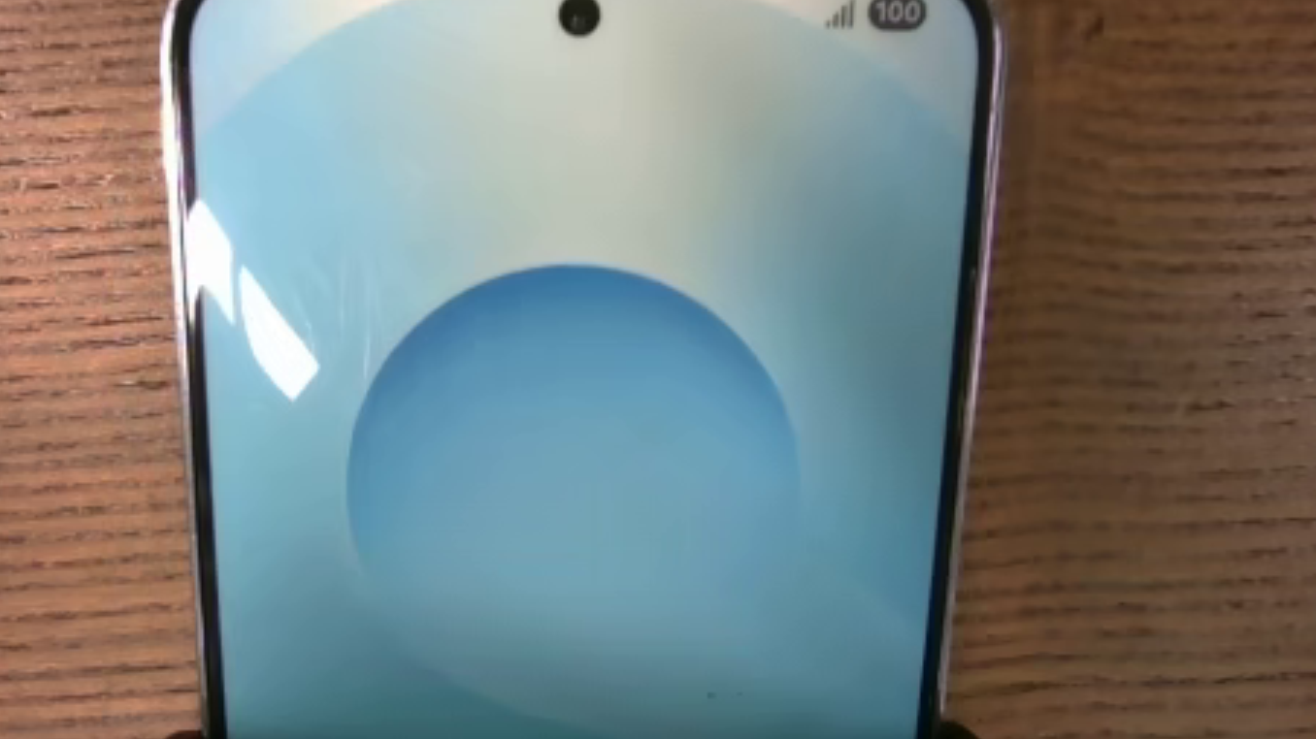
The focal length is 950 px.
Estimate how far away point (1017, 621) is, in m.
0.10
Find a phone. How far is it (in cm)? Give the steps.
Pixel: (577, 181)
Edges: (190, 456), (962, 456)
Size in pixels = 962 − 190 = 772 px
Actual size ≈ 6.6 cm
Depth = focal length × actual size ÷ size in pixels = 950 × 6.6 ÷ 772 = 8.1 cm
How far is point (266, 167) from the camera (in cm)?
7.7
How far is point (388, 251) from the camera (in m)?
0.08
